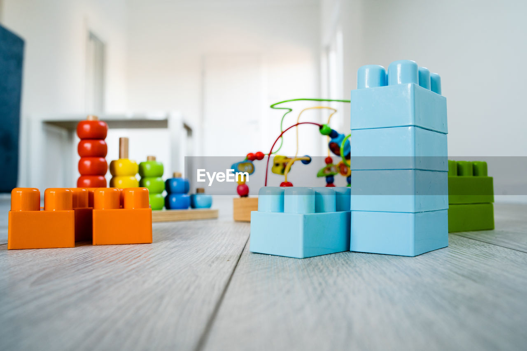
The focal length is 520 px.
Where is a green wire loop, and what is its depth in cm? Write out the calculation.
Location: (290, 110)
Opposite edges: (271, 151), (350, 101)
Size in pixels = √((350 − 271)² + (151 − 101)²) = 93 px
Real size ≈ 13.1 cm
Distance from the camera = focal length × real size / size in pixels = 520 × 13.1 / 93 = 73.2 cm
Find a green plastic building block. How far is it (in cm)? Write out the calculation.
Location: (469, 196)
Opposite edges: (467, 161), (472, 230)
Size in pixels = √((472 − 467)² + (230 − 161)²) = 69 px
Real size ≈ 8.3 cm
Distance from the camera = focal length × real size / size in pixels = 520 × 8.3 / 69 = 62.6 cm
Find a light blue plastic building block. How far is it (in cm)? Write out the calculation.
Location: (301, 221)
Opposite edges: (251, 226), (349, 216)
Size in pixels = √((349 − 251)² + (226 − 216)²) = 99 px
Real size ≈ 8.7 cm
Distance from the camera = focal length × real size / size in pixels = 520 × 8.7 / 99 = 45.7 cm
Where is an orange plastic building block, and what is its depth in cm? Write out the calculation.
Location: (40, 221)
Opposite edges: (8, 224), (74, 214)
Size in pixels = √((74 − 8)² + (224 − 214)²) = 67 px
Real size ≈ 6.3 cm
Distance from the camera = focal length × real size / size in pixels = 520 × 6.3 / 67 = 48.9 cm
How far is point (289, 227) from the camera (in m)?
0.442
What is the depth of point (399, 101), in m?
0.449
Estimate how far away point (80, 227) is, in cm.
53.9
